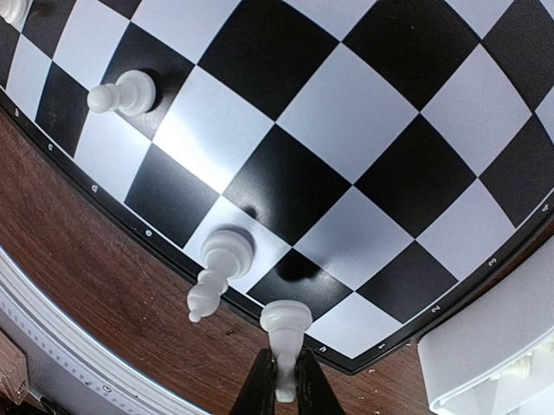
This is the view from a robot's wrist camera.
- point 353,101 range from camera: 8.1 cm
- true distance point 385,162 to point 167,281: 12.3 cm
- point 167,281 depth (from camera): 14.6 cm
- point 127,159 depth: 10.0 cm
